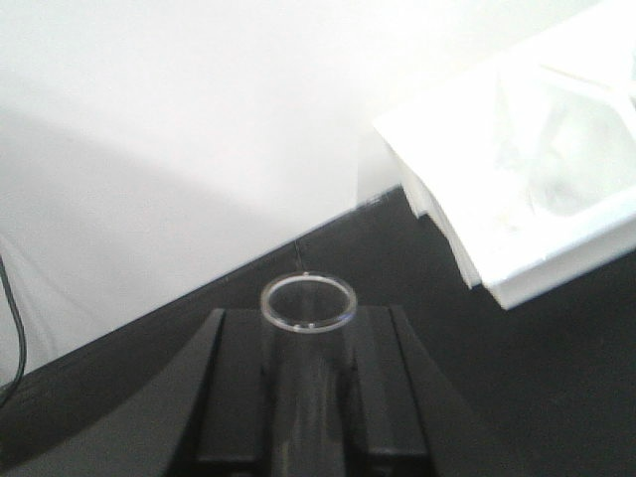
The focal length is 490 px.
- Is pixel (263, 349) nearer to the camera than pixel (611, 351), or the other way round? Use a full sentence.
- From the camera's viewpoint, the closer of pixel (611, 351) and pixel (263, 349) is pixel (263, 349).
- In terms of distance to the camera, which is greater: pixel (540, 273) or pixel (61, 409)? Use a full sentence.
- Ranking pixel (540, 273) and pixel (61, 409) by depth, the farther comes out as pixel (61, 409).
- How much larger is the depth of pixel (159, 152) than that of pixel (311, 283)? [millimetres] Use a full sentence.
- The range offset of pixel (159, 152) beyond pixel (311, 283) is 472 millimetres.
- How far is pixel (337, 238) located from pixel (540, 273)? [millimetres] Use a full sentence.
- distance from pixel (337, 238) to pixel (540, 273) is roughly 269 millimetres
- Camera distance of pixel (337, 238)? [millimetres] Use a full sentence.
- Looking through the camera, pixel (337, 238) is about 606 millimetres away.
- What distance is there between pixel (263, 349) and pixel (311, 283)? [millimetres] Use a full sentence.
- Measured point to point, pixel (263, 349) and pixel (311, 283) are 17 millimetres apart.
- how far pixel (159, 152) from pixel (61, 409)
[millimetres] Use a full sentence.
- Between pixel (159, 152) and pixel (61, 409), the distance is 329 millimetres.
